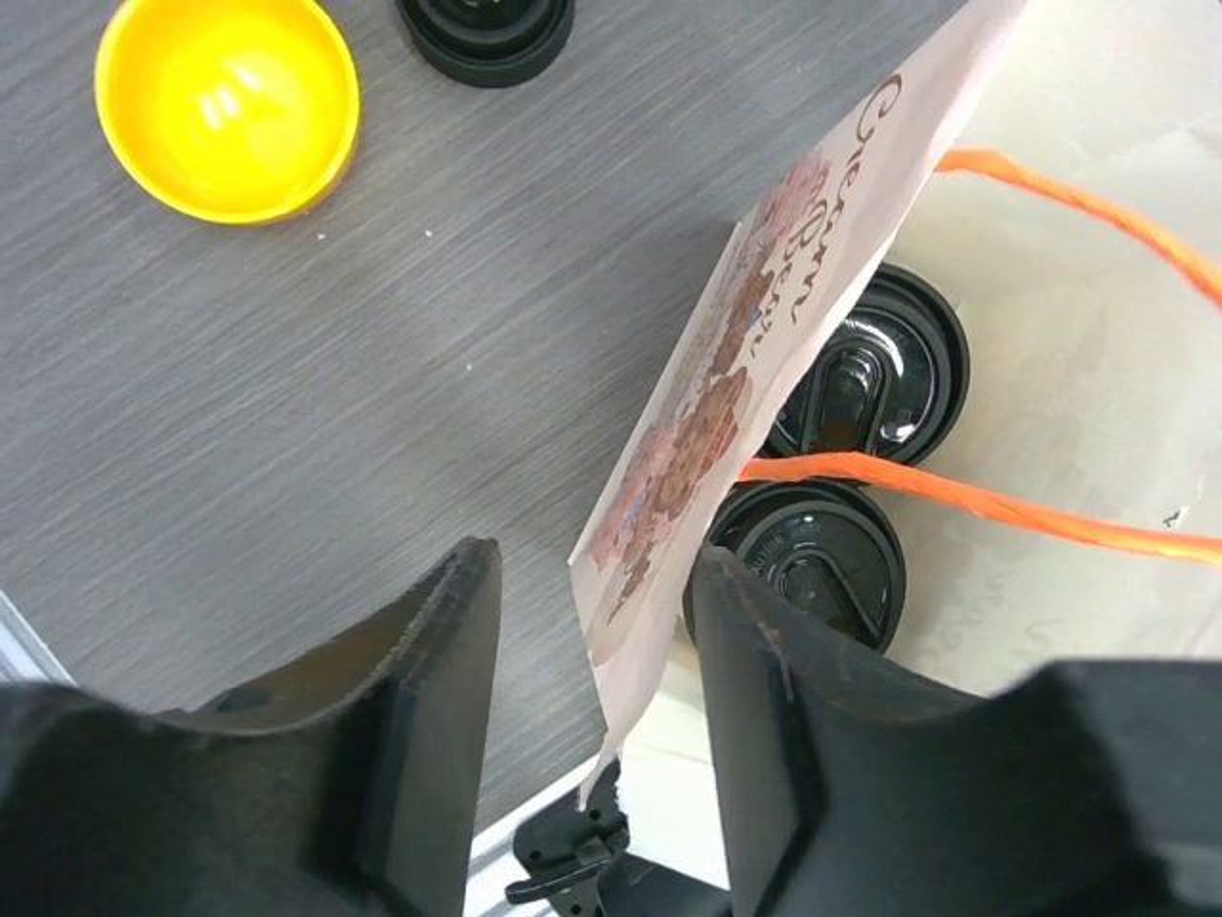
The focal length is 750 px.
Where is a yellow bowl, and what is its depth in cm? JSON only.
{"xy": [226, 96], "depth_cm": 35.8}
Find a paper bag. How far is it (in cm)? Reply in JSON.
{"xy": [1093, 415], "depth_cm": 24.7}
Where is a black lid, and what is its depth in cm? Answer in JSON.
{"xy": [884, 390], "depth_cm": 27.1}
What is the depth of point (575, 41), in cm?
39.4
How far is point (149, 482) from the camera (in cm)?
39.1
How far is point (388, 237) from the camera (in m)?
0.39
